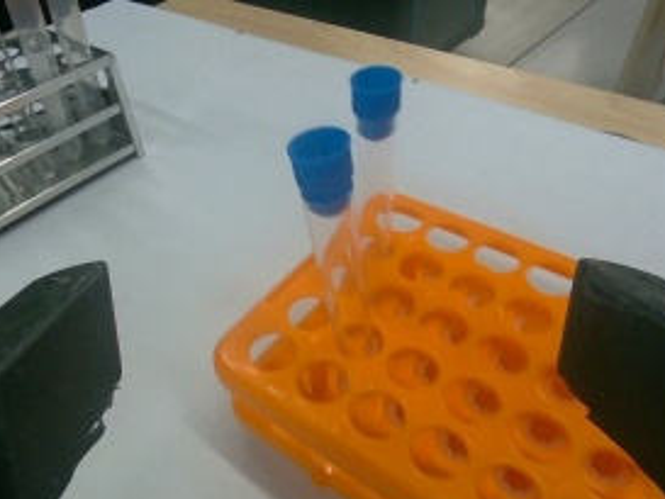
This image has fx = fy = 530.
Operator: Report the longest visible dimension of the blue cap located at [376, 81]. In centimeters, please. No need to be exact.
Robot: 2 centimeters.
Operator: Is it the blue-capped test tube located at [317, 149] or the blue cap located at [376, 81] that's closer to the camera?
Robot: The blue-capped test tube.
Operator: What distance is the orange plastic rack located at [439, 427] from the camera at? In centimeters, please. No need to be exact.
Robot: 17 centimeters.
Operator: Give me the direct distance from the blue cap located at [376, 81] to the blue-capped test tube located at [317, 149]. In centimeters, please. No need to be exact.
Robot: 4 centimeters.
